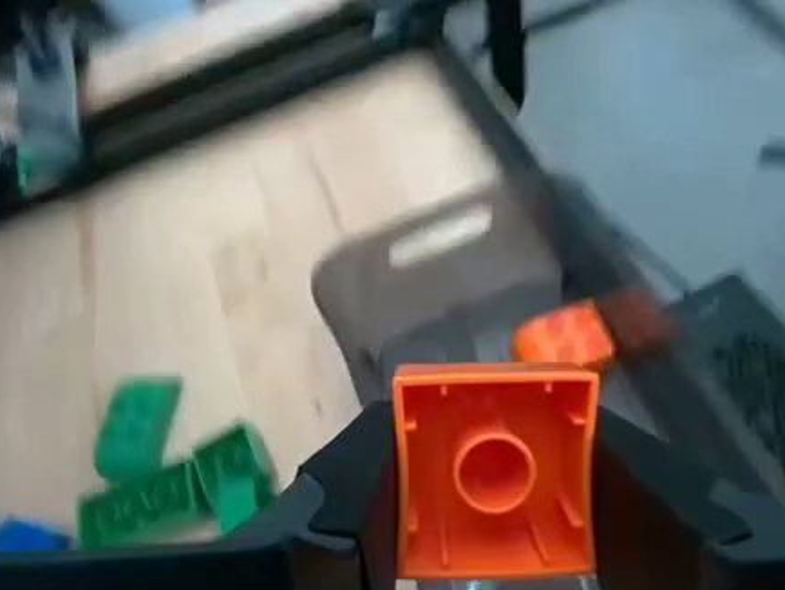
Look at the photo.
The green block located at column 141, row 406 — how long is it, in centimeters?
6.0 cm
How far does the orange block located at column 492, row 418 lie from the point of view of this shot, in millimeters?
92 mm
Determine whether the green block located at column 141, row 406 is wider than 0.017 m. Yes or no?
yes
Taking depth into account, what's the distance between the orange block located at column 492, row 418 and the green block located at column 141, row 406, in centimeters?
30.6 cm
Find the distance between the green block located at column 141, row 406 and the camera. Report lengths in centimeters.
33.7 cm
